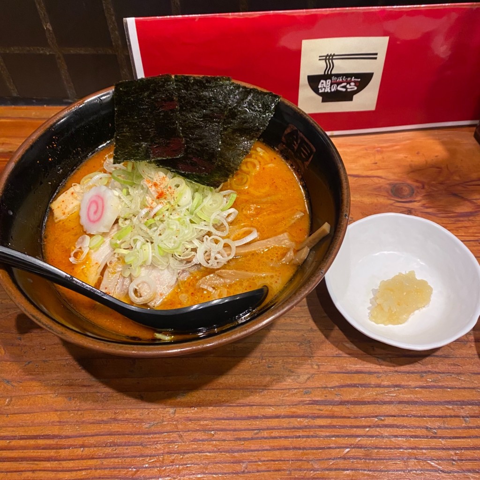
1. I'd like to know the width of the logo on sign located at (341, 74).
about 0.059m
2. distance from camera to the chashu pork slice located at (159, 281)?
about 0.319m
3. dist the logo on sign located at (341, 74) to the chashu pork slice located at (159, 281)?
about 0.205m
